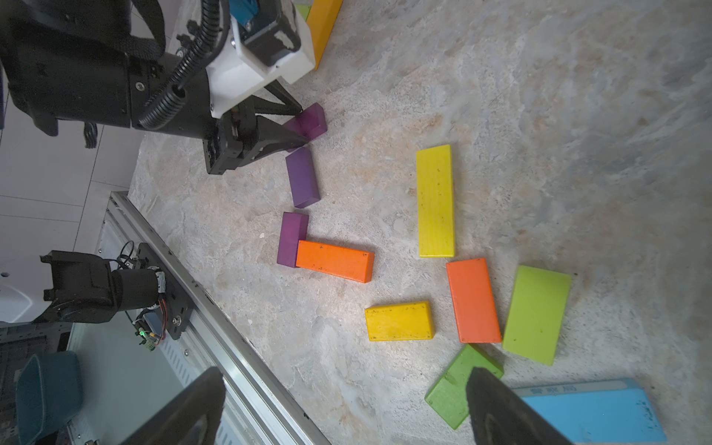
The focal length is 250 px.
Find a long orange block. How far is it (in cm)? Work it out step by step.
Location: (339, 261)
Opposite edges: (332, 274), (337, 246)
Span in pixels = √((337 - 332)² + (274 - 246)²) = 28 px
Actual span ≈ 2.9 cm
Depth = focal length × actual span / span in pixels = 250 × 2.9 / 28 = 25.9 cm
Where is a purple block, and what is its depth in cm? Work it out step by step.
Location: (300, 164)
Opposite edges: (296, 150), (308, 205)
Span in pixels = √((308 - 296)² + (205 - 150)²) = 56 px
Actual span ≈ 6.5 cm
Depth = focal length × actual span / span in pixels = 250 × 6.5 / 56 = 29.0 cm
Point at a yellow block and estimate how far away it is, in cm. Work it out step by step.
Location: (434, 160)
Opposite edges: (417, 201), (452, 200)
Span in pixels = √((452 - 417)² + (201 - 200)²) = 35 px
Actual span ≈ 2.9 cm
Depth = focal length × actual span / span in pixels = 250 × 2.9 / 35 = 20.7 cm
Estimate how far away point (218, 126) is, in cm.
23.2
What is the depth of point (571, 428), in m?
0.17
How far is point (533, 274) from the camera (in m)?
0.18
